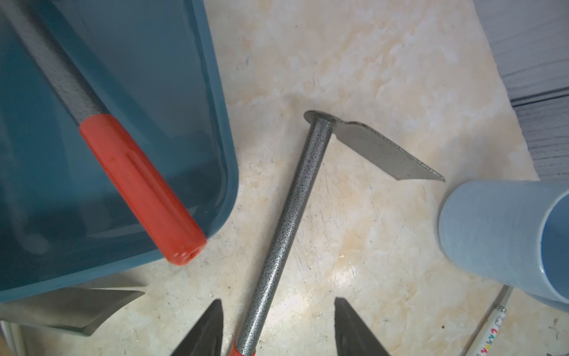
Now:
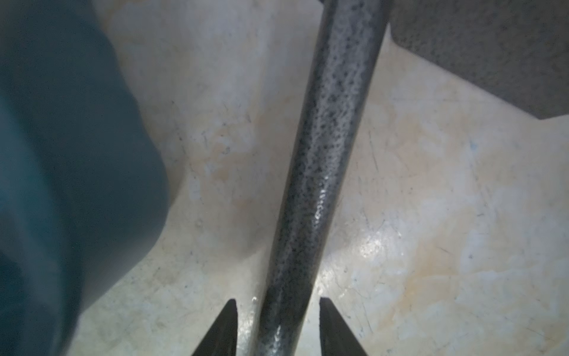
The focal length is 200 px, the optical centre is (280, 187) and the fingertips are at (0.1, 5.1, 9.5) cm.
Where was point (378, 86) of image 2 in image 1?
[330, 156]
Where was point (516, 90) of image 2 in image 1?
[385, 166]
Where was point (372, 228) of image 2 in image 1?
[324, 221]
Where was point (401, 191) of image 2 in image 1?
[338, 204]
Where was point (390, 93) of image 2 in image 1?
[335, 159]
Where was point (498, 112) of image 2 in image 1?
[381, 174]
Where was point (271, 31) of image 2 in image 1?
[287, 126]
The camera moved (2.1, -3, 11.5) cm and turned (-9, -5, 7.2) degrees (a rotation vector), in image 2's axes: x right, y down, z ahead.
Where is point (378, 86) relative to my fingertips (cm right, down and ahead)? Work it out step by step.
Match in image 1: (330, 156)
Lens distortion: small
Corrected for the turn = (330, 156) rotated by (9, 5, -7.2) degrees = (345, 114)
Disparity in x = 345 - 378 = -33 px
Pixels from centre = 345 - 280 = 65 px
Depth = (focal length × move right - pixels from centre × move ahead) / disparity = (200 × 2.1 - 65 × 11.5) / (-33) = (420 - 747.5) / (-33) = -327.5 / (-33) = 9.9 cm
Right of the camera ≈ 4.9 cm
Down from the camera ≈ -4.7 cm
Offset = (right, down, depth) - fingertips = (4.9, -4.7, 9.9) - (0.1, 5.1, 9.5) = (4.8, -9.8, 0.4) cm
Between the fingers? no
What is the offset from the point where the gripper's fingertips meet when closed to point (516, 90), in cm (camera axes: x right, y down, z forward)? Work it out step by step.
Match in image 1: (385, 166)
Lens distortion: small
Corrected for the turn = (385, 166) rotated by (9, 5, -7.2) degrees = (407, 116)
Disparity in x = 407 - 516 = -109 px
Pixels from centre = 407 - 280 = 127 px
Depth = (focal length × move right - pixels from centre × move ahead) / disparity = (200 × 2.1 - 127 × 11.5) / (-109) = (420 - 1460.5) / (-109) = -1040.5 / (-109) = 9.5 cm
Right of the camera ≈ 11.3 cm
Down from the camera ≈ -4.4 cm
Offset = (right, down, depth) - fingertips = (11.3, -4.4, 9.5) - (0.1, 5.1, 9.5) = (11.2, -9.5, 0.0) cm
Between the fingers? no
